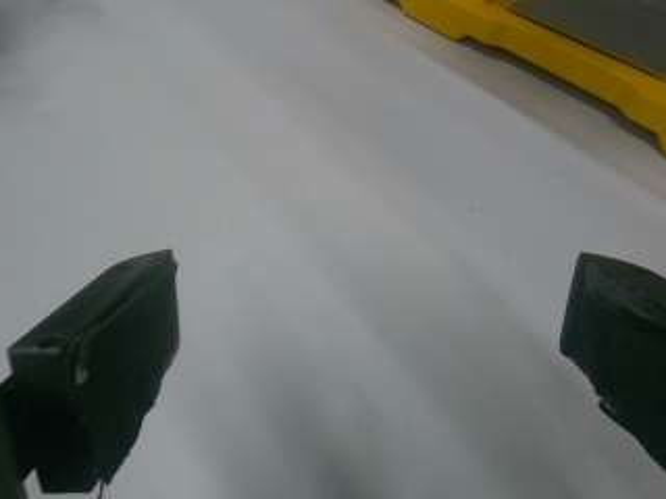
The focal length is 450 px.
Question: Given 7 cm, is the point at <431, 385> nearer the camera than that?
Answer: No

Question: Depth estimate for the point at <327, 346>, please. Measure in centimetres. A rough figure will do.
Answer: Roughly 17 cm

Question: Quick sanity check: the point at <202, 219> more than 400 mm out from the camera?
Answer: No

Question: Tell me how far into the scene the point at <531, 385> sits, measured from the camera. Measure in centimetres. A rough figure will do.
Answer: Roughly 16 cm

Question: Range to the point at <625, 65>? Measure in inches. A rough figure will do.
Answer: Roughly 9 in

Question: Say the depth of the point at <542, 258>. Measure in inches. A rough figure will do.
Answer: Roughly 7 in

